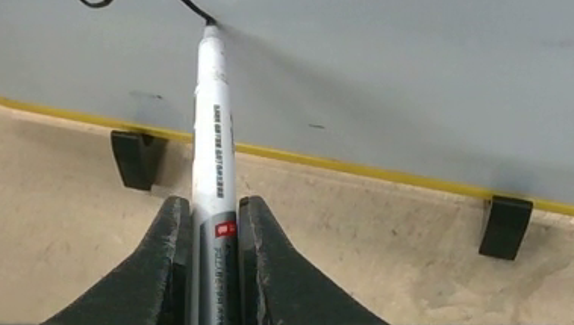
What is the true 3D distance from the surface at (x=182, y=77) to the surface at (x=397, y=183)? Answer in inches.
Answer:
My estimate is 3.9 inches.
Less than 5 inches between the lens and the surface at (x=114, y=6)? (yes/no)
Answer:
no
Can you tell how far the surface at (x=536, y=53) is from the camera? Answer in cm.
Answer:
Looks like 17.5 centimeters.
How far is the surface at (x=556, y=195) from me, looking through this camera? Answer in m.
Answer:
Looks like 0.232 meters.
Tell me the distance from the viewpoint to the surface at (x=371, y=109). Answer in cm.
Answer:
Estimated at 21.9 centimeters.
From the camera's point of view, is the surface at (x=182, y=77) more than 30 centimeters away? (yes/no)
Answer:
no
